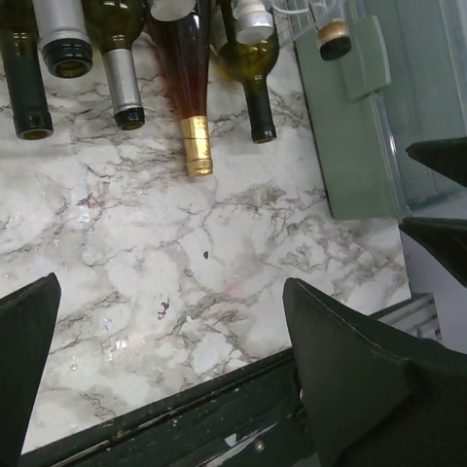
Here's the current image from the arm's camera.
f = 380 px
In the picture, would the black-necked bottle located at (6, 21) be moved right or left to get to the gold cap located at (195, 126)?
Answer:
right
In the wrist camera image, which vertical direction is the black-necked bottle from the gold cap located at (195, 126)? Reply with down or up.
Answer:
up
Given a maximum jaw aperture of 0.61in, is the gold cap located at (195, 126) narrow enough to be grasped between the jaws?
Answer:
No.
